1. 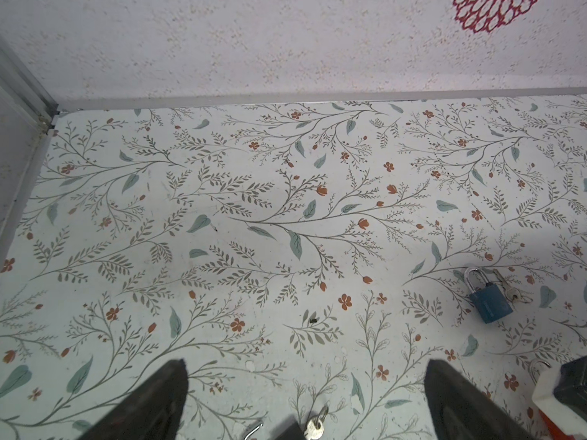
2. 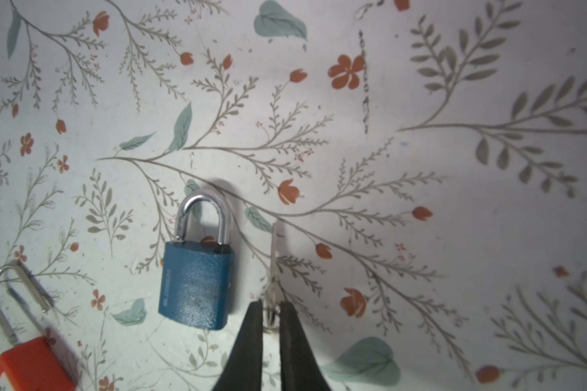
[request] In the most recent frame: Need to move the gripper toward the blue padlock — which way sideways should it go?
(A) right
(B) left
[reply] B
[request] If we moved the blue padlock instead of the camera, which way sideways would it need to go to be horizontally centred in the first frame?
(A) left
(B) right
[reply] A
